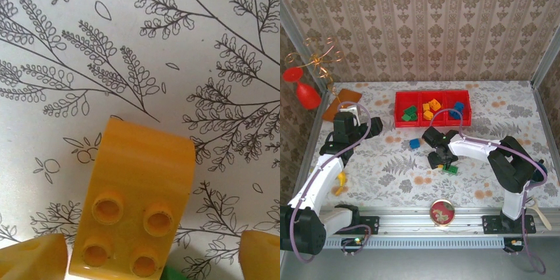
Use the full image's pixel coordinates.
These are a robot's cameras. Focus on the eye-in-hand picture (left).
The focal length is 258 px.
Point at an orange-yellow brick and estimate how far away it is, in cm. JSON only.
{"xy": [136, 207], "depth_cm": 8.1}
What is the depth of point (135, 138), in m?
0.082
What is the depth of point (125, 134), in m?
0.082
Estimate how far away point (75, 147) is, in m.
0.096
